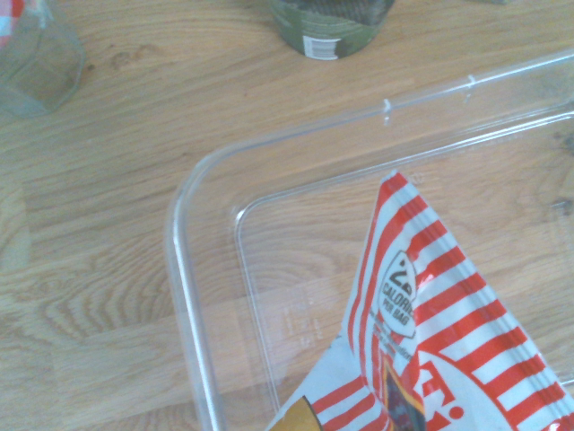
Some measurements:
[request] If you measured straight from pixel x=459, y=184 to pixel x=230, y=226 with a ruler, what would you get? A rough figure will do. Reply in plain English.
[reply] approx 5 inches
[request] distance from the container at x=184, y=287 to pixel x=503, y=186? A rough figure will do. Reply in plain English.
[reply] About 8 inches apart.
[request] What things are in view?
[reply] A striped snack bag, a clear plastic tray, a green container, a clear container and a wooden surface.
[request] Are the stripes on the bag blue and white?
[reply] No, they're red and white.
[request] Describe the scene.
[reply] A clear plastic tray sits on a light wooden surface with a red-and-white striped snack bag in it. Behind it, a green container with a barcode is partly visible at the top edge, and a clear container sits in the upper left corner.
